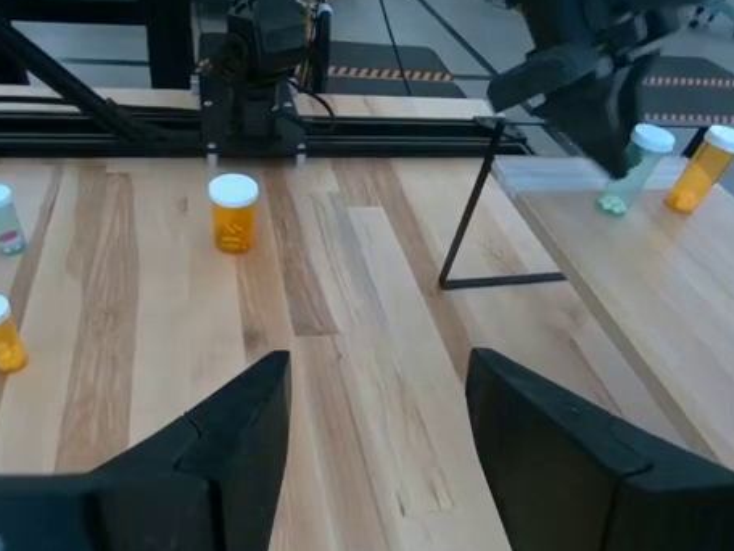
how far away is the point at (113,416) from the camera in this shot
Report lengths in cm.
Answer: Depth: 36.6 cm.
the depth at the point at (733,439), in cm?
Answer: Maybe 26.4 cm.
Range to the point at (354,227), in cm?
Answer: Close to 57.5 cm.
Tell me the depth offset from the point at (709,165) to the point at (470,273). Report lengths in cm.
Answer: By about 16.0 cm.
